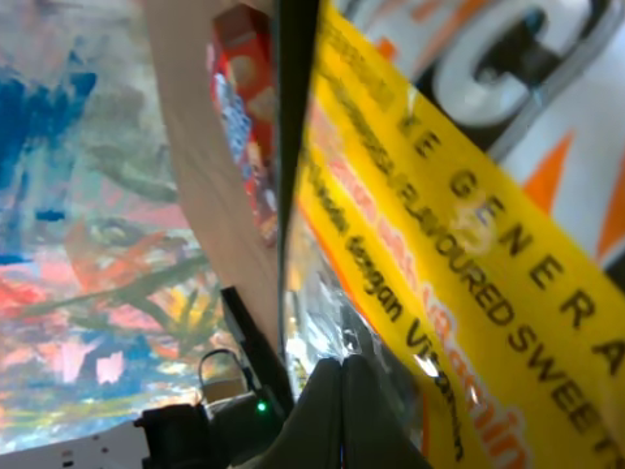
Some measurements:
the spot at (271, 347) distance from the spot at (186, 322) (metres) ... 1.086
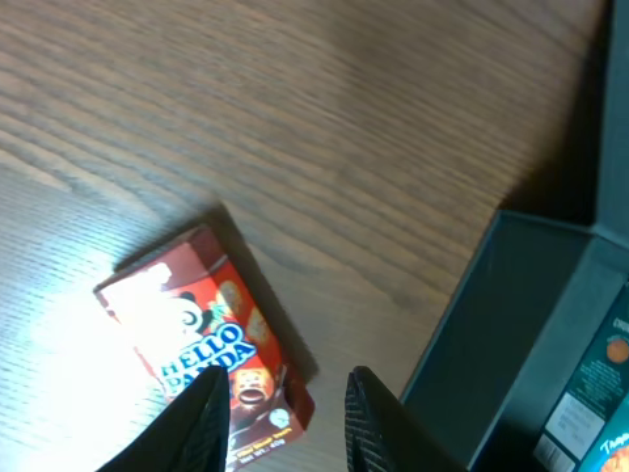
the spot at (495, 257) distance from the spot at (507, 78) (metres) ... 0.117
